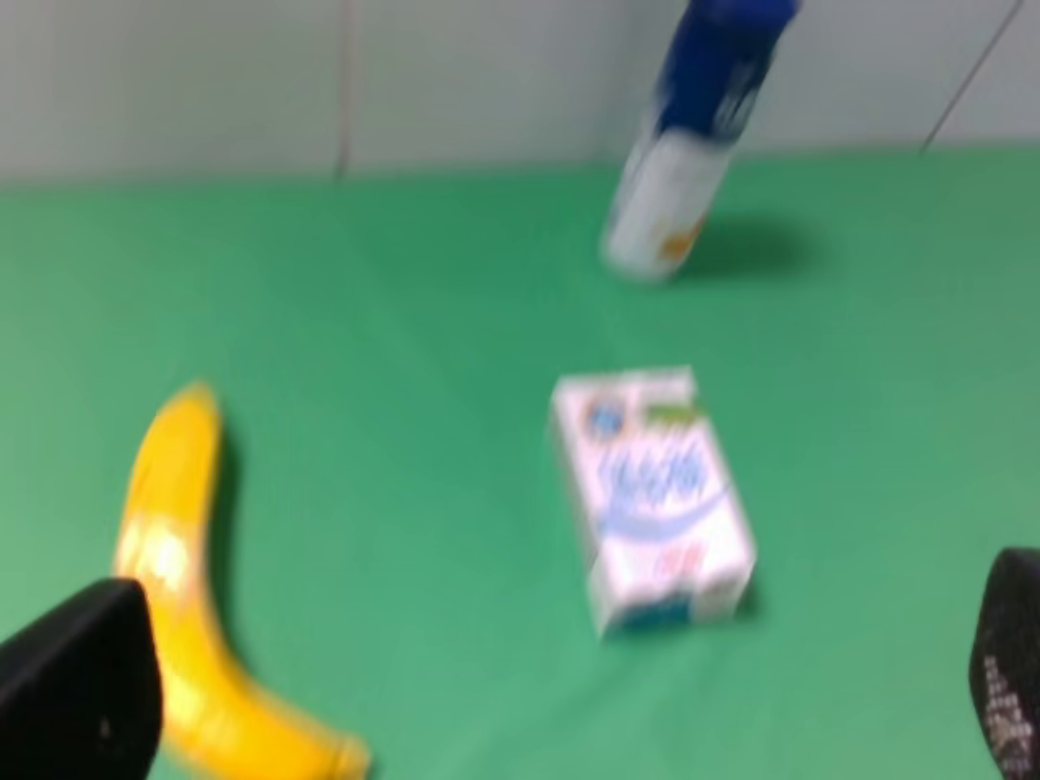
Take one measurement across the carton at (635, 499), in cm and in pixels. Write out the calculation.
True span ≈ 6.4 cm
Edges: (575, 512), (729, 481)
Span in the image = √((729 - 575)² + (512 - 481)²) = 157 px
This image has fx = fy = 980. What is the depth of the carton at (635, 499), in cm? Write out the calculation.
Distance = focal length · true span / span in the image = 980 · 6.4 / 157 = 39.9 cm
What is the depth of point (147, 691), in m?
0.110
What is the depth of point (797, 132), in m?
0.598
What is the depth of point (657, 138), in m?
0.455
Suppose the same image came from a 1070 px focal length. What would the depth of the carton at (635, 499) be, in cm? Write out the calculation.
Distance = focal length · true span / span in the image = 1070 · 6.4 / 157 = 43.6 cm
